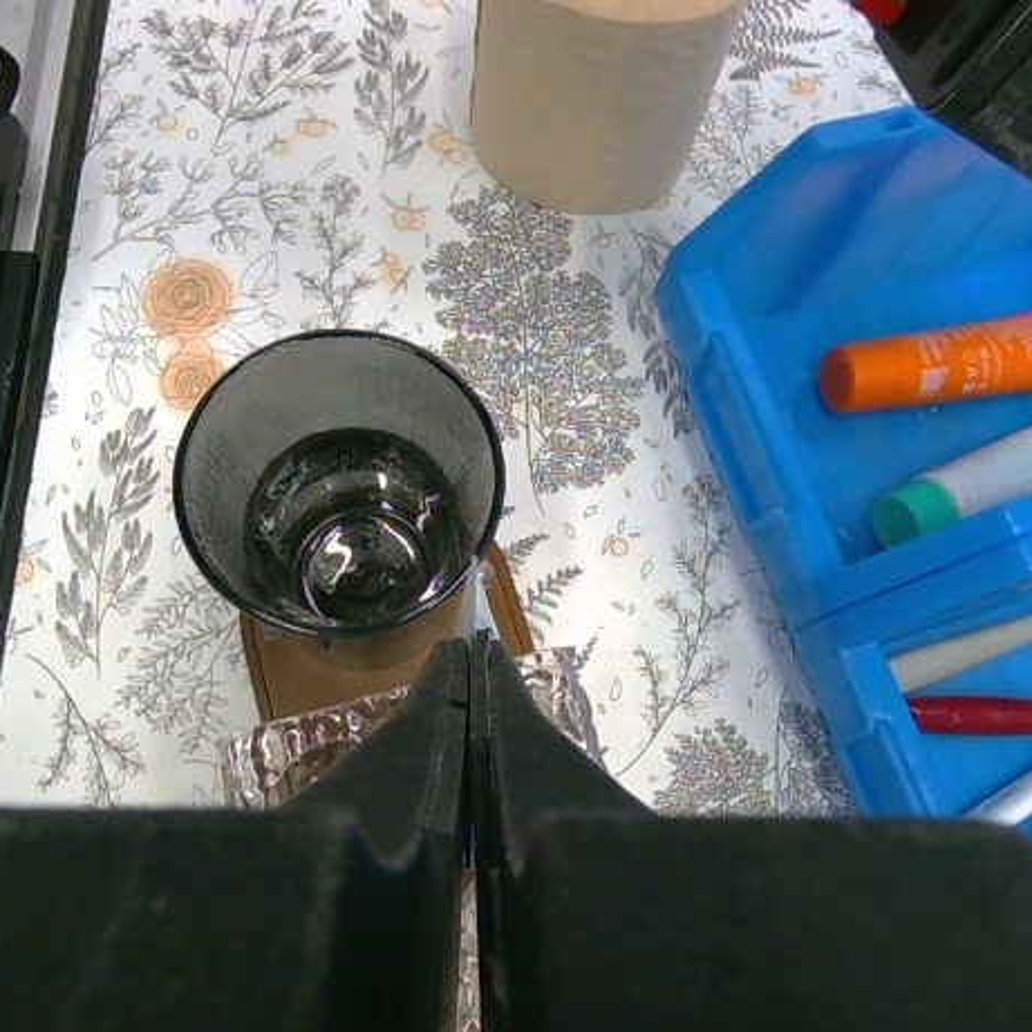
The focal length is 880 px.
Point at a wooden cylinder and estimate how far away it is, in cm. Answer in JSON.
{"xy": [592, 88], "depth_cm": 33.8}
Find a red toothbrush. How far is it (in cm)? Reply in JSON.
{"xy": [939, 715], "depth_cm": 33.6}
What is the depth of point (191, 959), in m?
0.031
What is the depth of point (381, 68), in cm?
42.9
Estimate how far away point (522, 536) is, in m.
0.362
